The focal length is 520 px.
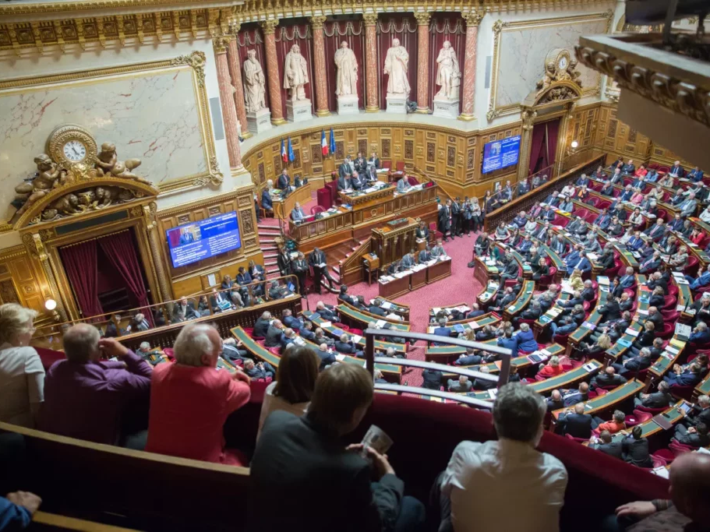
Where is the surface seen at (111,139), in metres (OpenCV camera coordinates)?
(-5.05, -2.64, 10.94)

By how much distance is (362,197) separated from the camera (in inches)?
612

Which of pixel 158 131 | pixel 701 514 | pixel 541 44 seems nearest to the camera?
pixel 701 514

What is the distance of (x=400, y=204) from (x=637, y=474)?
14173mm

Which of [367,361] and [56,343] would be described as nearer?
[367,361]

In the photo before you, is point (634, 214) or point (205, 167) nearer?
point (205, 167)

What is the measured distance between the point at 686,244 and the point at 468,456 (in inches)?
510

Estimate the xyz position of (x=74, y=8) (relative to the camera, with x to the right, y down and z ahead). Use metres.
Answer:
(-5.14, -4.73, 9.66)

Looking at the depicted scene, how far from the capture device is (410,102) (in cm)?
1869

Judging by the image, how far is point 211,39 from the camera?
11.7 m

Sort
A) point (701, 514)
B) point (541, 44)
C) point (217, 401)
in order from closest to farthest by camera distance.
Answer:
point (701, 514) → point (217, 401) → point (541, 44)

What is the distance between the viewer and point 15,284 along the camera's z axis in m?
10.7

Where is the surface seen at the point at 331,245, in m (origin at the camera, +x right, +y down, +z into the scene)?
(-0.68, -0.59, 15.20)

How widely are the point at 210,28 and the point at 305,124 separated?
6866mm

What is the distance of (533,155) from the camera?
19664 mm

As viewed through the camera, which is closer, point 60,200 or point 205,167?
point 60,200

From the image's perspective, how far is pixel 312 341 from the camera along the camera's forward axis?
10930 millimetres

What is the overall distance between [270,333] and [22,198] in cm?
550

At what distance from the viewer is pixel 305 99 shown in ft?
60.0

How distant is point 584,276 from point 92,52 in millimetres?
12157

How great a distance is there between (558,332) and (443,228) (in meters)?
6.87

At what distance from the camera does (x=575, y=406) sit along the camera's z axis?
25.2ft

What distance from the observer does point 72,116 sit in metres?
10.4
